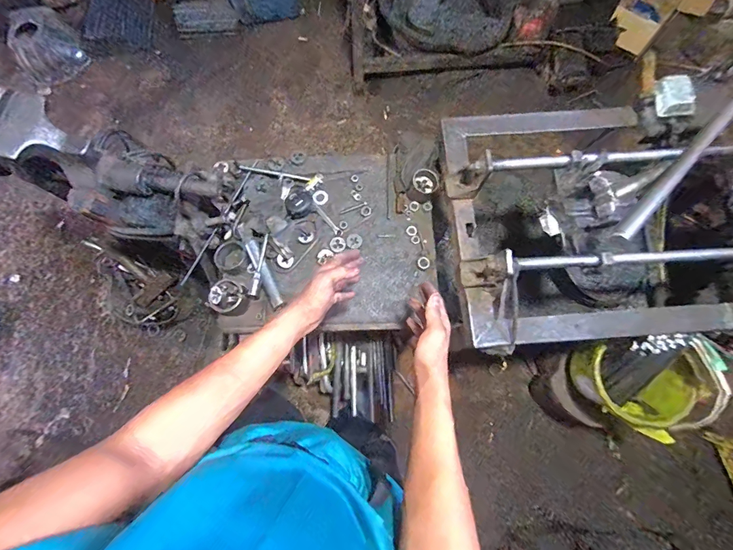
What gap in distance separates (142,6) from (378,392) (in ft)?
6.93

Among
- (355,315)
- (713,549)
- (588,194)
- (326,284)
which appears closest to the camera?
(326,284)

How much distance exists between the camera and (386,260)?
0.82m

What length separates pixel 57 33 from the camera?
5.571 feet

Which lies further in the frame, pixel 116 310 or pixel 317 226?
pixel 116 310

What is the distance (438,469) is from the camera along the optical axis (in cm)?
40.8

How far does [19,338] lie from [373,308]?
1618mm

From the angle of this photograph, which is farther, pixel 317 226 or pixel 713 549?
pixel 713 549

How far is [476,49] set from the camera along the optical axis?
152.4cm

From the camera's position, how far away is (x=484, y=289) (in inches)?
27.45

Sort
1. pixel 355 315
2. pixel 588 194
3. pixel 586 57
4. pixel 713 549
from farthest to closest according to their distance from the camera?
pixel 586 57, pixel 713 549, pixel 355 315, pixel 588 194

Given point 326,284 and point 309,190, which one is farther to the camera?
point 309,190

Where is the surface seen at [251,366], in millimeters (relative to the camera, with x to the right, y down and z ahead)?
(-143, 115, 454)

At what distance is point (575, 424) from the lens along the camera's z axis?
49.61 inches

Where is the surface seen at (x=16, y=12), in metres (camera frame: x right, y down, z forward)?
(-1.562, -1.170, 1.627)

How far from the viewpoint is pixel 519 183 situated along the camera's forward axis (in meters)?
1.17

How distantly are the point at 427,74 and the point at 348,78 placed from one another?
34.9 cm

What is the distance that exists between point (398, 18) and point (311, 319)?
63.28 inches

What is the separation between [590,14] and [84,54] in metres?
2.27

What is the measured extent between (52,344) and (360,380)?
132.7 cm

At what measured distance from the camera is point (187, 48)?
181.5 cm

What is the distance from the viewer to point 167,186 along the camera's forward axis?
2.506ft

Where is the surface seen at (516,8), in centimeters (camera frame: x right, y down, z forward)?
(59.8, -105.8, 145.0)
